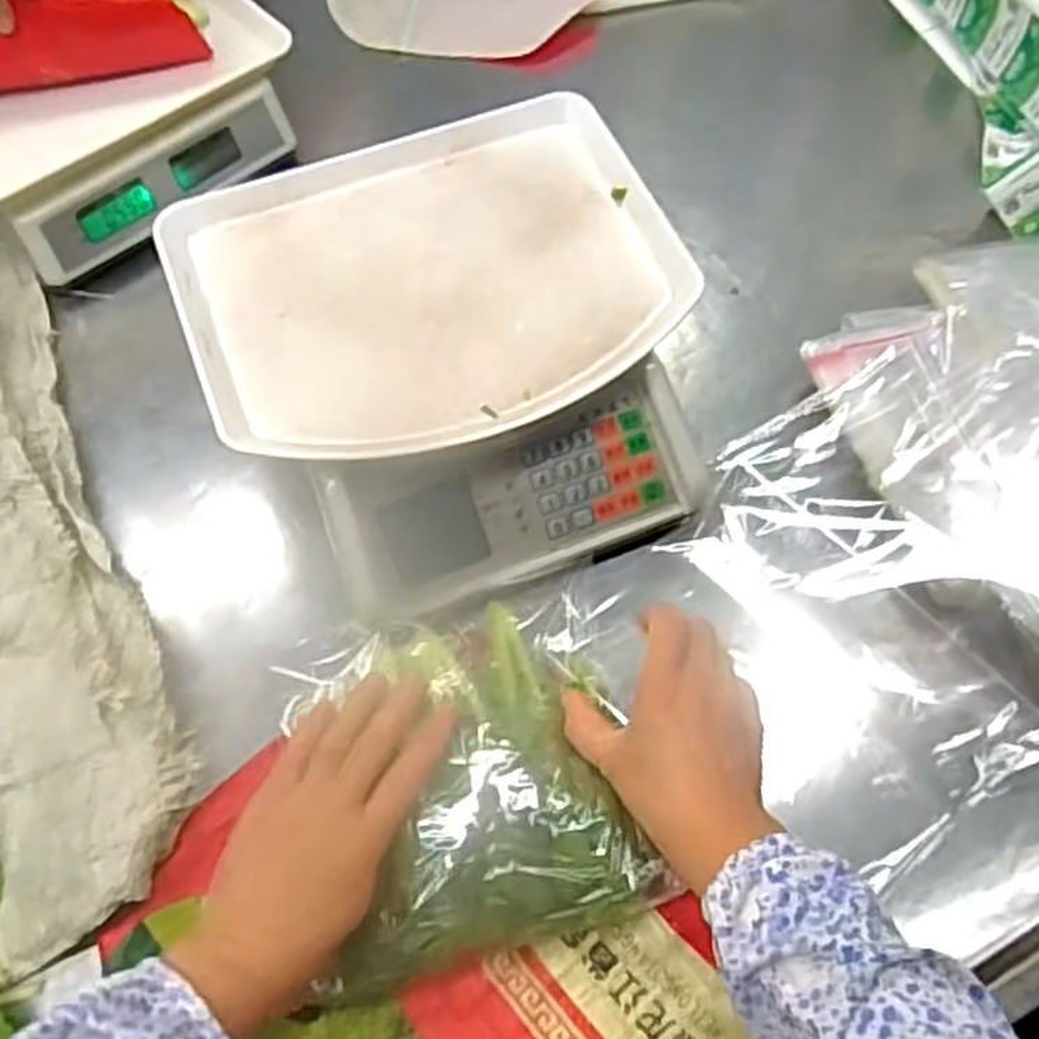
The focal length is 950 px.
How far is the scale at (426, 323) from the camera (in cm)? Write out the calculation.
Edge pixels: (215, 432), (703, 277)
Physical size ≈ 32.6 cm
Apparent size = sqrt((703 - 215)^2 + (432 - 277)^2) = 512 px
Distance from the camera = focal length * physical size / apparent size = 950 * 32.6 / 512 = 60.5 cm
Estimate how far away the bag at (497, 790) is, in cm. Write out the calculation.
Edge pixels: (312, 990), (672, 882)
Physical size ≈ 20.8 cm
Apparent size = sqrt((672 - 312)^2 + (990 - 882)^2) = 376 px
Distance from the camera = focal length * physical size / apparent size = 950 * 20.8 / 376 = 52.6 cm
